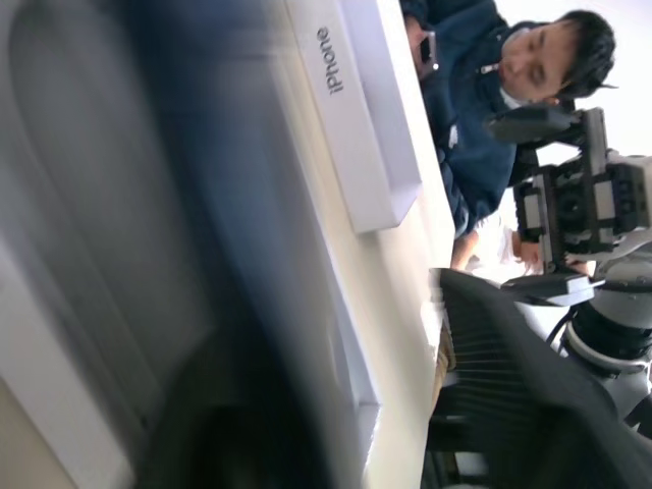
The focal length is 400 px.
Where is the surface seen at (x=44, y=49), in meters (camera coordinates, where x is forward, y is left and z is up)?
(0.068, 0.049, 0.034)

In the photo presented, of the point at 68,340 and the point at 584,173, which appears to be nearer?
the point at 68,340

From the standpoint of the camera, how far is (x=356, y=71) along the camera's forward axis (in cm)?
19.8

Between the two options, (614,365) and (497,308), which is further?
(614,365)

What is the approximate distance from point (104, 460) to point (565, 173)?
0.239 metres

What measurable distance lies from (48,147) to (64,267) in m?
0.020

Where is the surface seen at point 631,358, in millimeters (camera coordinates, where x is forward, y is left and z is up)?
(326, -250, -91)

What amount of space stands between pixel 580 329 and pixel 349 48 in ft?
0.994

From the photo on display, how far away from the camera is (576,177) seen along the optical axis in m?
0.214

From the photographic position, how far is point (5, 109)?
0.061 m

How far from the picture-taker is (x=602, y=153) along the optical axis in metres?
0.205

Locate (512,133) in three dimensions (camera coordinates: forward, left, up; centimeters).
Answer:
(19.7, -9.2, 5.6)

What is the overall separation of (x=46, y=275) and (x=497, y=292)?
0.270ft

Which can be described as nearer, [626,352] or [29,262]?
[29,262]

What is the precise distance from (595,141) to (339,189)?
0.445 ft

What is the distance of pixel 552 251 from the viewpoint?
222mm

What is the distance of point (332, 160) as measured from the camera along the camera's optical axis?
8.12 inches

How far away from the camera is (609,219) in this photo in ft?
0.664

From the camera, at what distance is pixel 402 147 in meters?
0.269

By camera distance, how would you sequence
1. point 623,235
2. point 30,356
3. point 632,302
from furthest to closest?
point 632,302 > point 623,235 > point 30,356

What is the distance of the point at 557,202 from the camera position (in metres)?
0.221

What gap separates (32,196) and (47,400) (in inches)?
1.27

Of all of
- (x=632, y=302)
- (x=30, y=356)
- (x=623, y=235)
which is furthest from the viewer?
(x=632, y=302)
